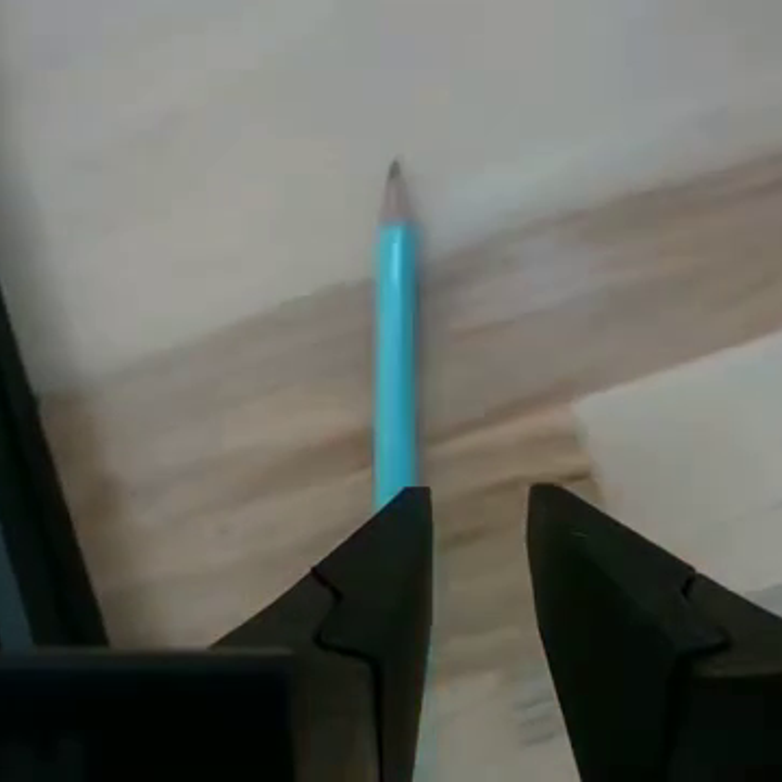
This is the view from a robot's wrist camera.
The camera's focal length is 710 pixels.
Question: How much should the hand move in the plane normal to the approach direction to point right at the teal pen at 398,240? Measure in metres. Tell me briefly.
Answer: Go 0.014 metres left and 0.038 metres up.

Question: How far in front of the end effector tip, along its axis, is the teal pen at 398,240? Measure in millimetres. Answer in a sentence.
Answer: Measured along the approach axis, the fingertips are short of the teal pen at 398,240 by 42 millimetres.

